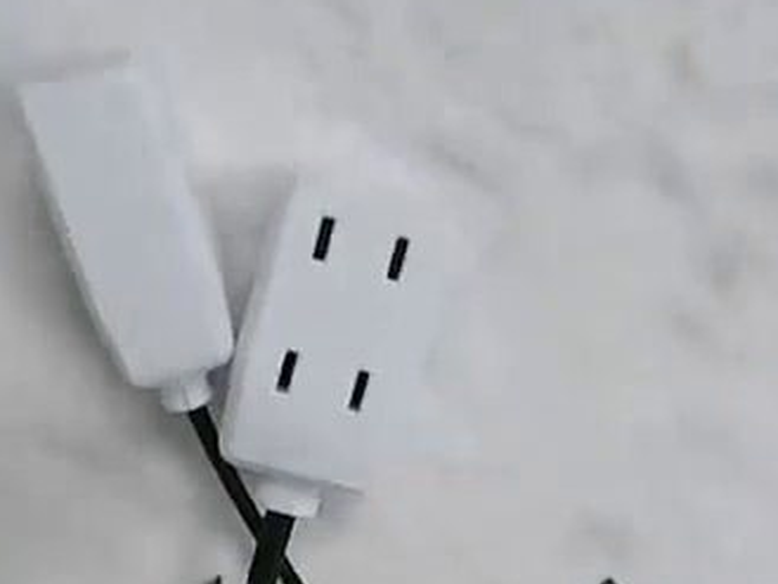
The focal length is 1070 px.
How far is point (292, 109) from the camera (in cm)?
18.5
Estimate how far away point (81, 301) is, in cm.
19.7
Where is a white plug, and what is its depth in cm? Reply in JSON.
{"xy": [327, 400], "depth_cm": 18.4}
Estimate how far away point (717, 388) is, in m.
0.194
